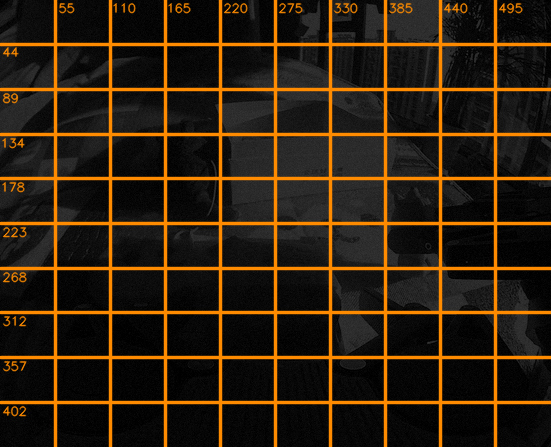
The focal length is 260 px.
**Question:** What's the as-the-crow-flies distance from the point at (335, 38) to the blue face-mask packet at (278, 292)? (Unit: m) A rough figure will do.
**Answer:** 3.35 m.

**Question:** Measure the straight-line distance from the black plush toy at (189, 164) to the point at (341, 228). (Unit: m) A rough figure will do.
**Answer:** 0.16 m.

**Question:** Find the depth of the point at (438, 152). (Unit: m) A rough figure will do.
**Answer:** 1.47 m.

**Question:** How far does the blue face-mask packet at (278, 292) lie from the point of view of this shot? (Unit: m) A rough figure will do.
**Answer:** 0.11 m.

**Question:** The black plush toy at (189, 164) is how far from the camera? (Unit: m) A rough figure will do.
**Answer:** 0.23 m.

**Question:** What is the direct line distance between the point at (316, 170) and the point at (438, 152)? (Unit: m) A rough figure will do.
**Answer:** 1.68 m.

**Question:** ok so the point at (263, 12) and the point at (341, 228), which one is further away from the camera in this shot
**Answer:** The point at (263, 12).

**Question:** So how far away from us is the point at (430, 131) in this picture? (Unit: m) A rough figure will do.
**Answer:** 1.45 m.

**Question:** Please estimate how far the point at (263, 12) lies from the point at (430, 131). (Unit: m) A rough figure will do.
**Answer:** 1.32 m.

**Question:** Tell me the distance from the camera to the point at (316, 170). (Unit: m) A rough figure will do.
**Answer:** 0.27 m.

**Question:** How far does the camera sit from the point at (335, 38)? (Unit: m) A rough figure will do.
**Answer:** 2.43 m.

